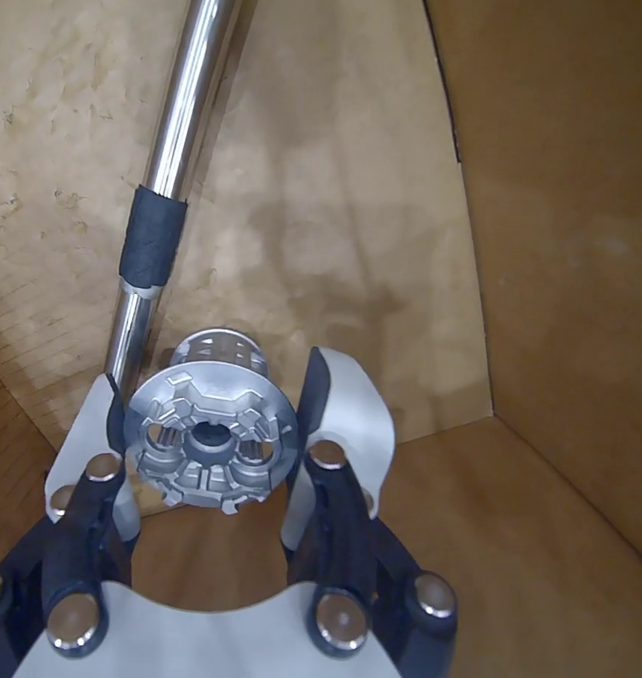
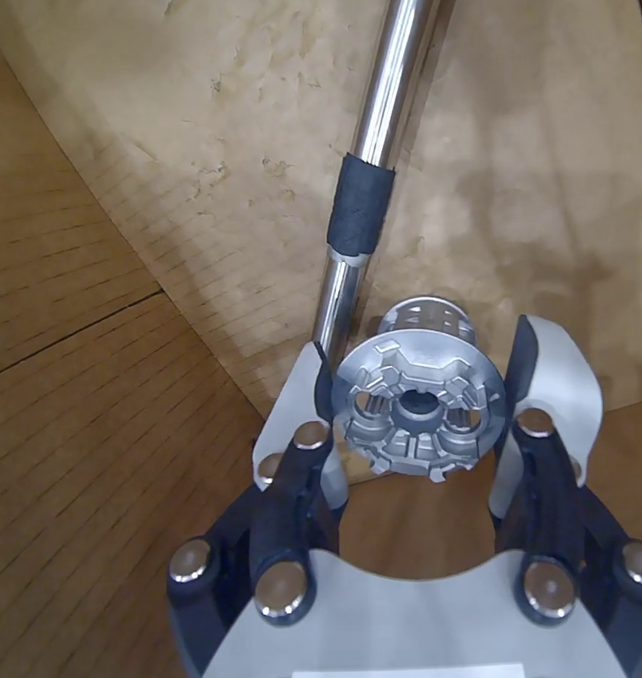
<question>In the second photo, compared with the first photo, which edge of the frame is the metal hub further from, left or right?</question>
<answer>Left.</answer>
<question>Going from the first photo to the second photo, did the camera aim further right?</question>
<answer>No.</answer>
